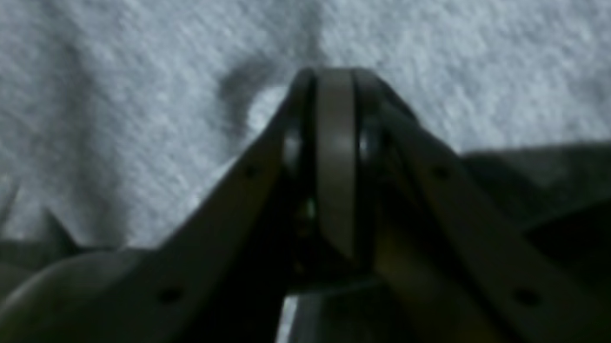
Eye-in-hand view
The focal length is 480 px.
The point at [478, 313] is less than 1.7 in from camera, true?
No.
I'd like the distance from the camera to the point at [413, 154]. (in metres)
About 0.088 m.
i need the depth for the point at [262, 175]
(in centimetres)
About 8.5 cm.
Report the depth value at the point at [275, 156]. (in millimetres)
About 90 mm.
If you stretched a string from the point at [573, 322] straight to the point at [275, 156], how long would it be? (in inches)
About 2.1 in.
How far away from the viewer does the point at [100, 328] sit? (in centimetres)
About 5.8 cm.
